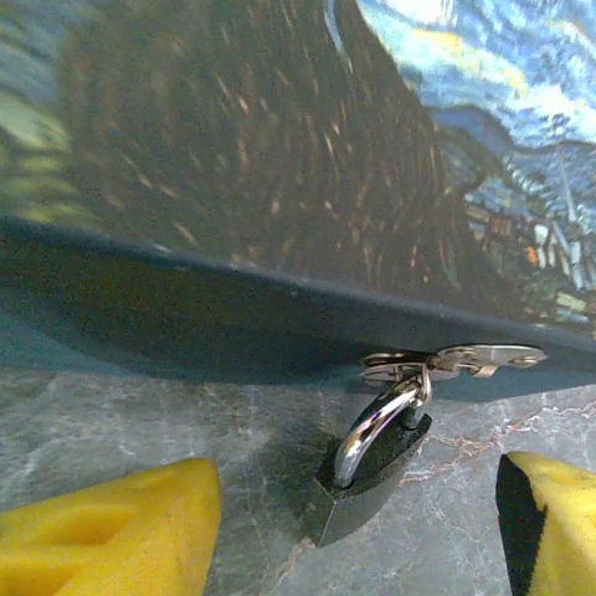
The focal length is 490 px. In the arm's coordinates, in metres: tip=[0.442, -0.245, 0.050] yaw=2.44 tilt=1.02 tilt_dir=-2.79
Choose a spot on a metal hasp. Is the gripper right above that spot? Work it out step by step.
Metal hasp: at (456, 363)
Spot straight below the gripper: (333, 480)
Error right in the picture ≈ 0.003 m
Error up in the picture ≈ 0.018 m
Picture right, in the arm's axes = (cos(yaw), sin(yaw)) = (cos(2.44), sin(2.44)) = (-0.764, 0.645)
Picture up, in the arm's axes = (-sin(yaw), cos(yaw)) = (-0.645, -0.764)
Move = error right × picture right + error up × picture up = 0.003 × (-0.764, 0.645) + 0.018 × (-0.645, -0.764) = (-0.014, -0.012) m
New position = tip + move = (0.442, -0.245) + (-0.014, -0.012) = (0.428, -0.257) m
Length of the move = √((-0.014)² + (-0.012)²) = 0.018 m
Lined up (within 0.02 m)? 0.018 < 0.02, so yes
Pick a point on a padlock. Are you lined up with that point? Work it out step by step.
Padlock: at (369, 478)
Spot straight below the gripper: (333, 480)
Error right in the picture ≈ 0.009 m
Error up in the picture ≈ 0.001 m
Picture right, in the arm's axes = (cos(yaw), sin(yaw)) = (cos(2.44), sin(2.44)) = (-0.764, 0.645)
Picture up, in the arm's axes = (-sin(yaw), cos(yaw)) = (-0.645, -0.764)
Move = error right × picture right + error up × picture up = 0.009 × (-0.764, 0.645) + 0.001 × (-0.645, -0.764) = (-0.008, 0.005) m
New position = tip + move = (0.442, -0.245) + (-0.008, 0.005) = (0.434, -0.240) m
Length of the move = √((-0.008)² + 0.005²) = 0.009 m
Lined up (within 0.02 m)? 0.009 < 0.02, so yes
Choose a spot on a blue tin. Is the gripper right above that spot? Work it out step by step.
Blue tin: at (332, 150)
Spot straight below the gripper: (333, 480)
Error right in the picture ≈ -0.034 m
Error up in the picture ≈ 0.035 m
Picture right, in the arm's axes = (cos(yaw), sin(yaw)) = (cos(2.44), sin(2.44)) = (-0.764, 0.645)
Picture up, in the arm's axes = (-sin(yaw), cos(yaw)) = (-0.645, -0.764)
Move = error right × picture right + error up × picture up = -0.034 × (-0.764, 0.645) + 0.035 × (-0.645, -0.764) = (0.003, -0.049) m
New position = tip + move = (0.442, -0.245) + (0.003, -0.049) = (0.445, -0.294) m
Length of the move = √(0.003² + (-0.049)²) = 0.049 m
Lined up (within 0.02 m)? 0.049 ≥ 0.02, so no
